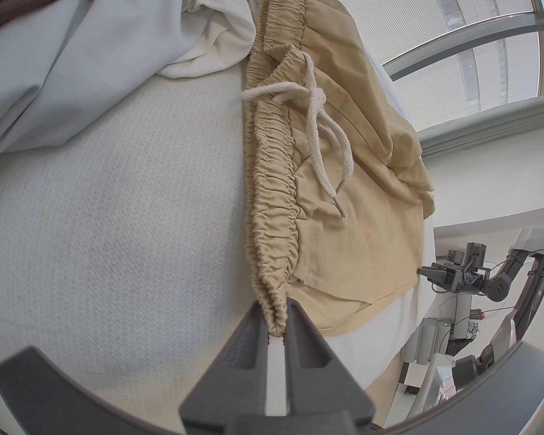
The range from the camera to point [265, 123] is 4.0 inches.
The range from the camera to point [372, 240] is 7.4 inches.
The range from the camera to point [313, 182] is 4.6 inches.
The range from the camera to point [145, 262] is 2.6 inches.
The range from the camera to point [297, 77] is 3.9 inches.
